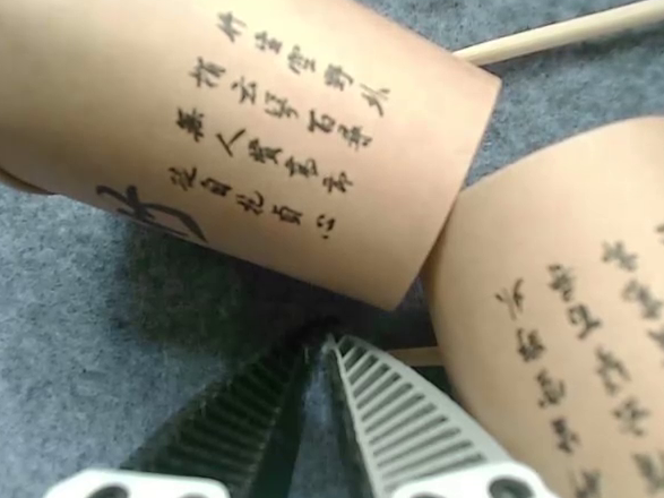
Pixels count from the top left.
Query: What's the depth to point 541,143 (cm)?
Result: The camera is 13.3 cm from point 541,143.
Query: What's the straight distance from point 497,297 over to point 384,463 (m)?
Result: The distance is about 0.032 m.
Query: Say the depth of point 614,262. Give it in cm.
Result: That's 7.1 cm.
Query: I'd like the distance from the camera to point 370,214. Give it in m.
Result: Somewhere near 0.083 m.
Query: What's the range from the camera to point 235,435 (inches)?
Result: That's 3.5 in.
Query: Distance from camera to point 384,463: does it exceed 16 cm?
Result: nope
